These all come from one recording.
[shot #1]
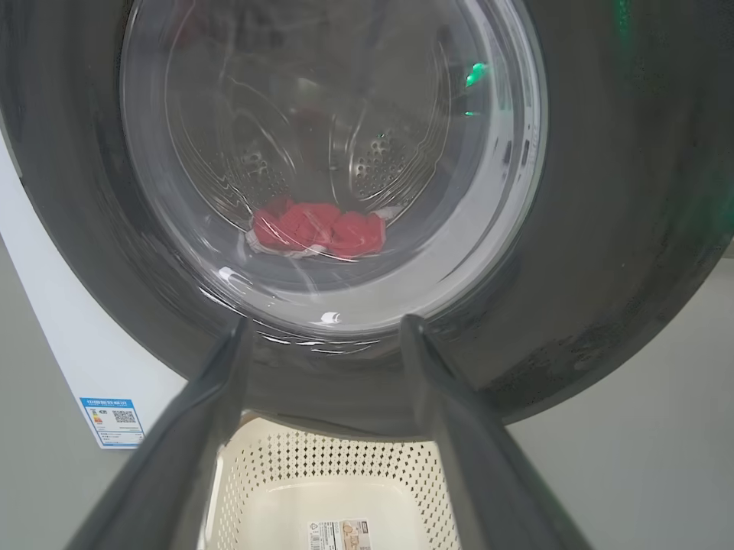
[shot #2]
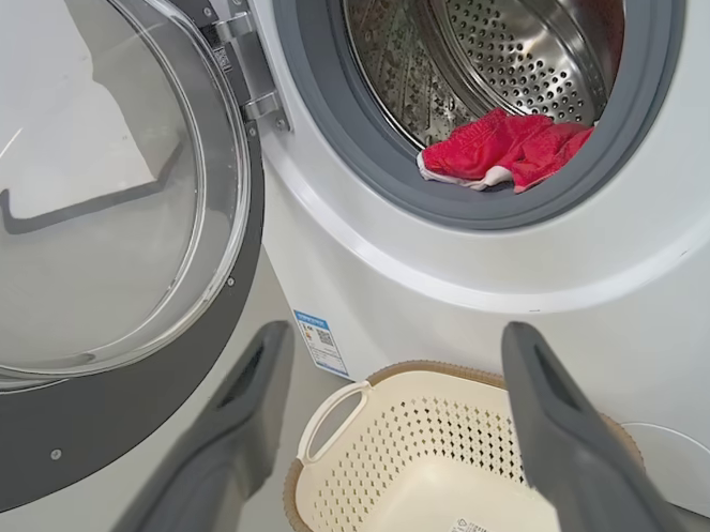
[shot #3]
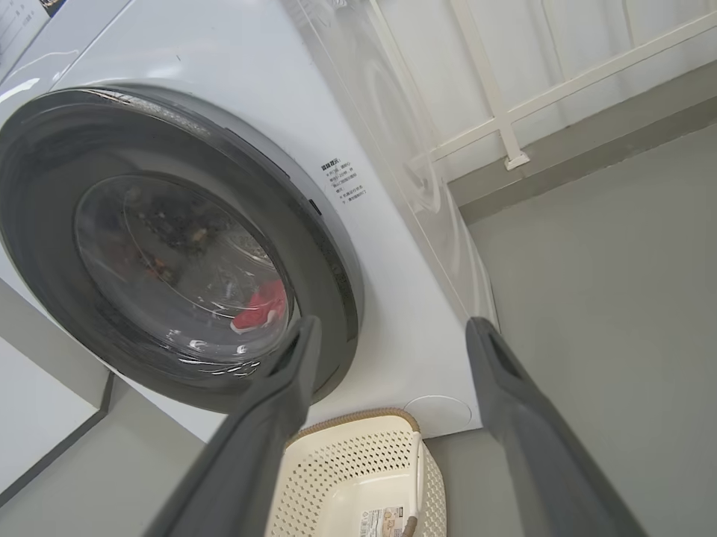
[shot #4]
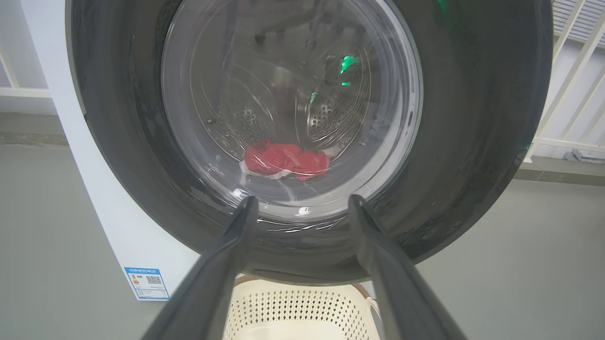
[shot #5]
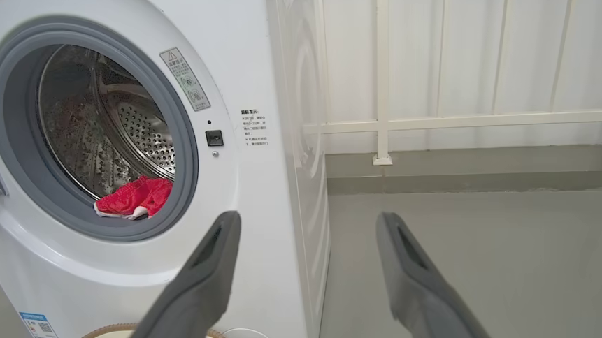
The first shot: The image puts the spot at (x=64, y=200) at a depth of 285 millimetres.
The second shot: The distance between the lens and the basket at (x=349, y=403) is 586 millimetres.
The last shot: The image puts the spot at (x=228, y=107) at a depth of 433 millimetres.
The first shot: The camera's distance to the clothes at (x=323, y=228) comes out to 449 millimetres.
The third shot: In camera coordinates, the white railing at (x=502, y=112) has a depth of 1183 millimetres.
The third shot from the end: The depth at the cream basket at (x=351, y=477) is 663 millimetres.
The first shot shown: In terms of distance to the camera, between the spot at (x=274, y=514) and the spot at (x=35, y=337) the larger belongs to the spot at (x=35, y=337).
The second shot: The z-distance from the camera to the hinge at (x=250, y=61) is 542 millimetres.
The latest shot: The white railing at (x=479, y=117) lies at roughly 1294 millimetres from the camera.
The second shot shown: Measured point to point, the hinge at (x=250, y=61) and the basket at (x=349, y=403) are 375 millimetres apart.
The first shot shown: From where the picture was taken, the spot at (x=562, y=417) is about 725 millimetres away.
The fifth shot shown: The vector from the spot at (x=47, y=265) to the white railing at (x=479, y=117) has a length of 1370 millimetres.
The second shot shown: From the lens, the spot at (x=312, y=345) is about 778 millimetres away.
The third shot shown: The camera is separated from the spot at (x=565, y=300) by 749 millimetres.
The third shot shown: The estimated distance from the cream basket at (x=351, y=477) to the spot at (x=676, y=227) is 855 millimetres.
